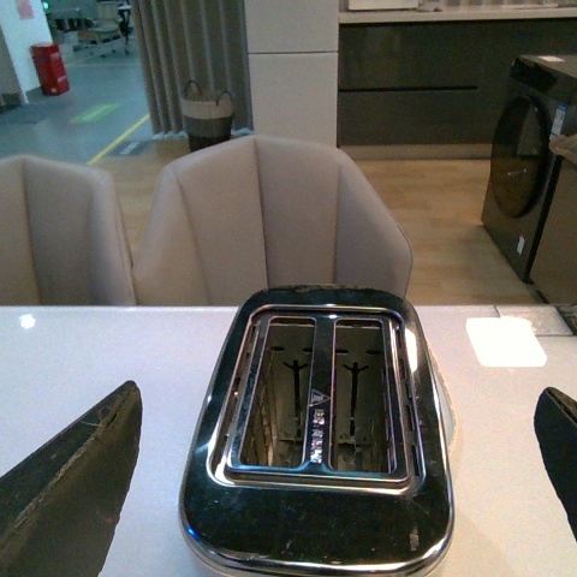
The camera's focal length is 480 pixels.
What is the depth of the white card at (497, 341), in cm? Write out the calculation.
True span ≈ 9.5 cm
Edge pixels: (470, 341), (539, 341)
Span in the image = 539 − 470 = 69 px
Depth = focal length × true span ÷ span in the image = 480 × 9.5 ÷ 69 = 66.1 cm
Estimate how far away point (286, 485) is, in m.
0.259
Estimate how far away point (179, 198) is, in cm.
83.6
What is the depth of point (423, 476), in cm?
26.0
